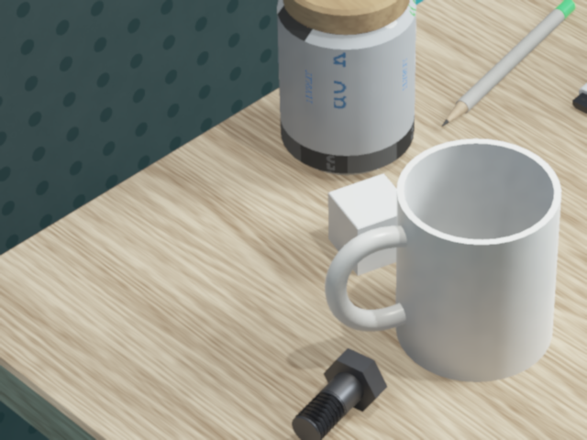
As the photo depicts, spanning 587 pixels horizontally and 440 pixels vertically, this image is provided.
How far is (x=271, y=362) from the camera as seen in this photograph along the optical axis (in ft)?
3.925

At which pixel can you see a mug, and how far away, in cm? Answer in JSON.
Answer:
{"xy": [463, 281], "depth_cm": 114.5}

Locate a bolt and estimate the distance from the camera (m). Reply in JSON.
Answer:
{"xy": [340, 395], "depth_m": 1.152}

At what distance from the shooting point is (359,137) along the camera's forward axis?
1.275 meters

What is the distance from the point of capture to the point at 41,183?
161.9cm

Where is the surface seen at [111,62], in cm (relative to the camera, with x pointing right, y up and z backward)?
(-11.3, 9.7, -161.2)

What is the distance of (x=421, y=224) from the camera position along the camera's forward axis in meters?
1.141

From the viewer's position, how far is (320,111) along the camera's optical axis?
126.7 centimetres

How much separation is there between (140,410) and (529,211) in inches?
7.86

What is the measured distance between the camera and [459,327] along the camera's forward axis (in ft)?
3.818

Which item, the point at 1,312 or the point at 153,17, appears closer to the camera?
the point at 1,312

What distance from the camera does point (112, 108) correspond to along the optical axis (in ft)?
5.360

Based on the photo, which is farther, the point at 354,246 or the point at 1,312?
the point at 1,312

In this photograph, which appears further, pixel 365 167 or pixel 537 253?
pixel 365 167

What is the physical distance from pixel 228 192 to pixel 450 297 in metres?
0.177

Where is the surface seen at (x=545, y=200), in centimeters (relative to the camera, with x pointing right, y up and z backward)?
(11.4, 0.9, -117.7)

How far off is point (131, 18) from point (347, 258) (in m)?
0.492

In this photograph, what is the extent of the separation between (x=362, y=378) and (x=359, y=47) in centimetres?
17.4

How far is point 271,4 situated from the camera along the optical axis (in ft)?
5.573
